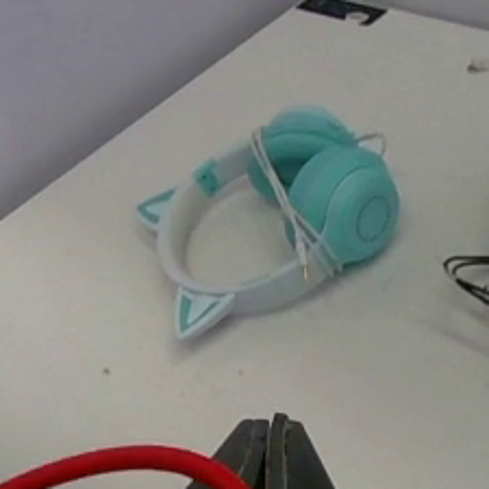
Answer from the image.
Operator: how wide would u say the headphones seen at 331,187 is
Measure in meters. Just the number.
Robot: 0.181
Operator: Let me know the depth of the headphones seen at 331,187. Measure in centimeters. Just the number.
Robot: 58.7
